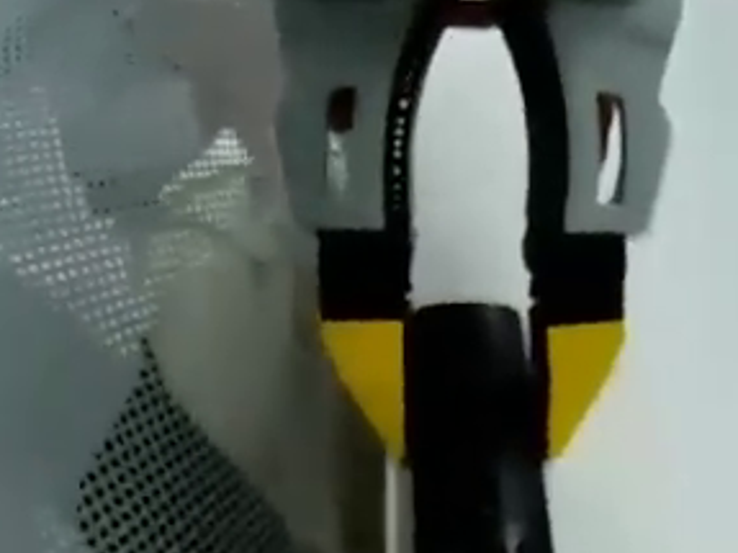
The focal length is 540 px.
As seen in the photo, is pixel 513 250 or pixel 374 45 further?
pixel 513 250

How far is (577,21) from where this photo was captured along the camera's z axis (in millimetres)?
104

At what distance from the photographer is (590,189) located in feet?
0.377

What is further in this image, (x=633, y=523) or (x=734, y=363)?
(x=734, y=363)

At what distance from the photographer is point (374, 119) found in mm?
116

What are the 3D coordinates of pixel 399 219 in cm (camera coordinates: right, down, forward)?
(0.7, -1.3, 12.5)

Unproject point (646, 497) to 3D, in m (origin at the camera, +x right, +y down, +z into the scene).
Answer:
(0.085, 0.066, 0.142)

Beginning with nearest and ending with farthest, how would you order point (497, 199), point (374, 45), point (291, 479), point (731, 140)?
1. point (374, 45)
2. point (291, 479)
3. point (497, 199)
4. point (731, 140)

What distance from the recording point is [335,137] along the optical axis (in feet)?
0.399

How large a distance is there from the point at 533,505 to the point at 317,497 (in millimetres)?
66

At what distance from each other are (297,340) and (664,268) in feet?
0.490

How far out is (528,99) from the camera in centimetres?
12.8

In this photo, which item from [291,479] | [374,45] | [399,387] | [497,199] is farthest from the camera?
[497,199]

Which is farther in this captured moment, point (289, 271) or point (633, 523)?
point (289, 271)

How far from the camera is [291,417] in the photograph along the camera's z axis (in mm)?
171

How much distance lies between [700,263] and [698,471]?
100 millimetres

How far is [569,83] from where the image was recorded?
110 mm

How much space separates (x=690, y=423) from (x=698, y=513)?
3.3 cm

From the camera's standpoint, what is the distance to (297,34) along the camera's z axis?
112 millimetres

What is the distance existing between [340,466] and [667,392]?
0.375 feet

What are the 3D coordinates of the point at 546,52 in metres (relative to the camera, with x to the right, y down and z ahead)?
(0.036, -0.053, 0.112)

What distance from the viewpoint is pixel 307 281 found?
0.678 feet
